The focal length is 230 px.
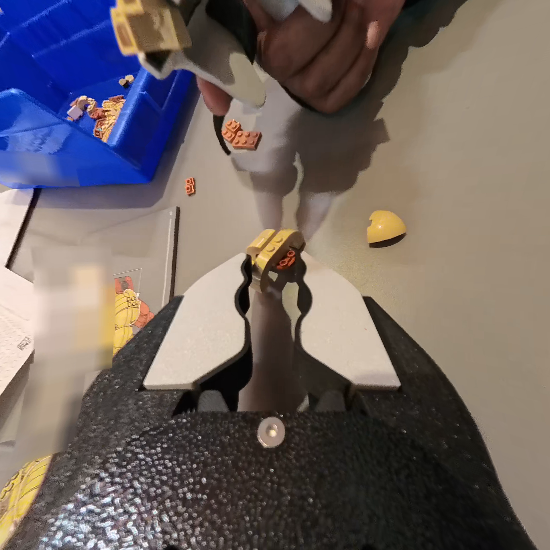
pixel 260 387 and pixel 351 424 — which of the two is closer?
pixel 351 424

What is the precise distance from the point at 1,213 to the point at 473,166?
0.535 m

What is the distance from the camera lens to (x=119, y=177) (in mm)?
231

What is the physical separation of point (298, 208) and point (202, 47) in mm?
99

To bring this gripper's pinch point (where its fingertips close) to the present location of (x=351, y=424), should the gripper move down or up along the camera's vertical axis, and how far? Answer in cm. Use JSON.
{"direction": "down", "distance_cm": 4.3}

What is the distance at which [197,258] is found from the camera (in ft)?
0.617

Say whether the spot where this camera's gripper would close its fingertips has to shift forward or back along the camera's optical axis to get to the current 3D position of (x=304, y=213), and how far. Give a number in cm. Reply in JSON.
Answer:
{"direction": "forward", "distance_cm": 2.4}

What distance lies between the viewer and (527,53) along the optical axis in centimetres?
14.7

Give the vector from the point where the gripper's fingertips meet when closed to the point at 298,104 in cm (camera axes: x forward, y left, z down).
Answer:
(5.6, -2.1, -13.6)

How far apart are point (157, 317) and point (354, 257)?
0.115m

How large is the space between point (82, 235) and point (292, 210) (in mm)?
235

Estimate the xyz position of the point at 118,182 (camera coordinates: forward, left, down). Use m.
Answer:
(0.243, 0.165, -0.098)

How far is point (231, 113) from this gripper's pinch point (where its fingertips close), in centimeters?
17.6

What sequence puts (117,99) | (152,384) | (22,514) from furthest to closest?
(117,99) > (22,514) > (152,384)

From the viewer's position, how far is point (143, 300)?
0.190 m

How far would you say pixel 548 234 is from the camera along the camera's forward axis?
0.116 m

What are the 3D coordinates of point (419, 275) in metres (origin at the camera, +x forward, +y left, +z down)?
(0.130, -0.082, 0.000)

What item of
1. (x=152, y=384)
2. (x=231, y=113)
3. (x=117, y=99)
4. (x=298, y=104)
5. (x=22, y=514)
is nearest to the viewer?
(x=152, y=384)

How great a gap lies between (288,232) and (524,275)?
0.400 ft

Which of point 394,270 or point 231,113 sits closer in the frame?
point 394,270

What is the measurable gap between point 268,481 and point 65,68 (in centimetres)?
54.2

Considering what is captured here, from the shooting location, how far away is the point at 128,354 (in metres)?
0.069

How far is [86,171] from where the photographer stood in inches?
9.04

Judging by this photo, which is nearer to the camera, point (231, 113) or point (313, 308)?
point (313, 308)

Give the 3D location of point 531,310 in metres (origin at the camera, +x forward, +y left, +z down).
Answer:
(0.110, -0.122, 0.017)

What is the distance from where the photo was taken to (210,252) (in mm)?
186

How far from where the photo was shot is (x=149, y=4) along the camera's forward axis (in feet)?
0.212
